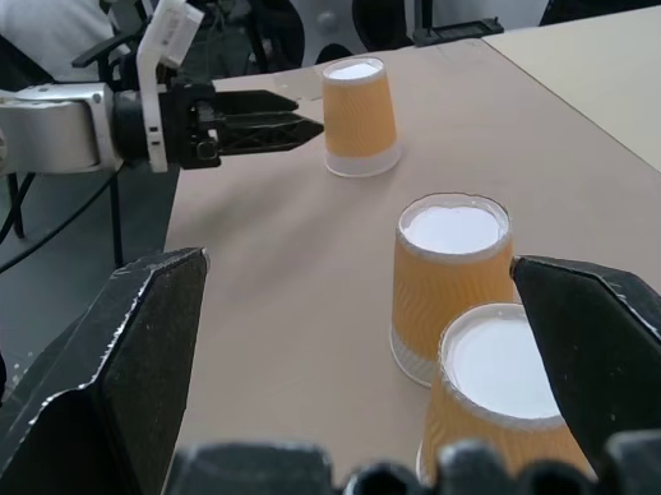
From this vantage point, how far off is point (559, 137), in centimeters? Roughly is fine. Just the number.
Answer:
46
Camera-to-point (433, 341) range, in centimeters? Roughly is fine. Just the number.
Answer:
24
How far away from the viewer does point (490, 128) sit, in centimeters? Roughly is fine. Just the number.
Answer:
49
